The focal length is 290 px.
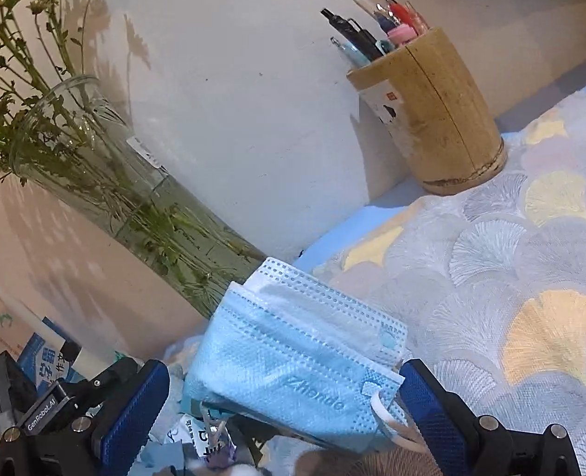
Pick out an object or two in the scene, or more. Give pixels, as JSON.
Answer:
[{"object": "pale blue pleated face mask", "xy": [297, 360]}]

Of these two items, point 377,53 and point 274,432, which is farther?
point 377,53

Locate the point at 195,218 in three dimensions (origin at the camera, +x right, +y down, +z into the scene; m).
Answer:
(-0.088, -0.020, 0.251)

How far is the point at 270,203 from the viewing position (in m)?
0.297

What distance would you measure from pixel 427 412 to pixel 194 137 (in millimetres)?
284

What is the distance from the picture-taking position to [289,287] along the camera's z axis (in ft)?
0.314

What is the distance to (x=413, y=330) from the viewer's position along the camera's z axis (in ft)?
0.461

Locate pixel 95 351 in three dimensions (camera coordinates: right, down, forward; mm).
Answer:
(-353, 188, 390)

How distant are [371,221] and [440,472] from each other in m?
0.217

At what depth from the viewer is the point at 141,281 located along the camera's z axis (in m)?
0.346

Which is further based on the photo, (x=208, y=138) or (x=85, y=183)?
(x=208, y=138)

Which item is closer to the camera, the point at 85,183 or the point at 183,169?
the point at 85,183

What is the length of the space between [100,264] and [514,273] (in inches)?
17.36

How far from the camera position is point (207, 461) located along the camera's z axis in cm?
11.2

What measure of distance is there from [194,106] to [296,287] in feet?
0.761

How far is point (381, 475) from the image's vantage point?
8.9 centimetres

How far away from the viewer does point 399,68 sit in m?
0.157

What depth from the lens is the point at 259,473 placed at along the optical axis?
11.0 cm
